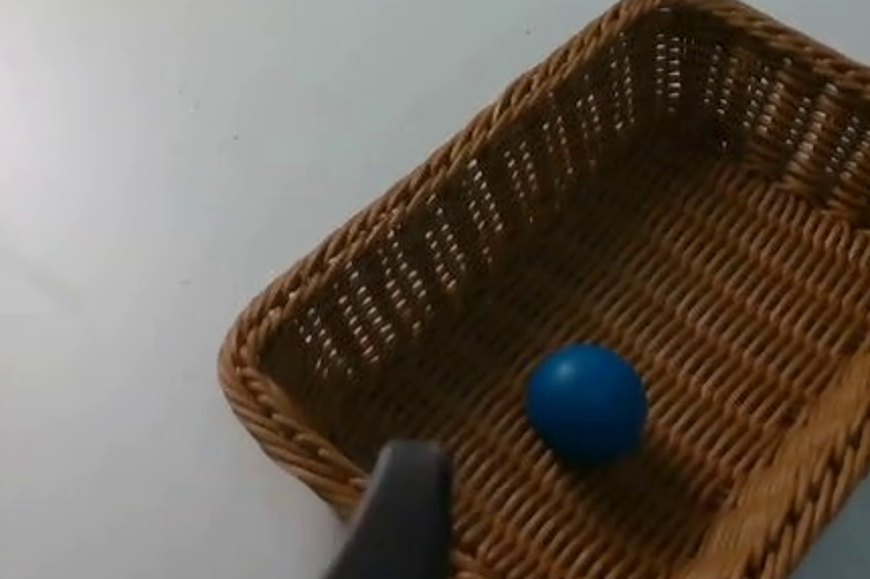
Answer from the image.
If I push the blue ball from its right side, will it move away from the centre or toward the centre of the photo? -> toward the centre
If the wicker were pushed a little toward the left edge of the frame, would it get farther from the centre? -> no
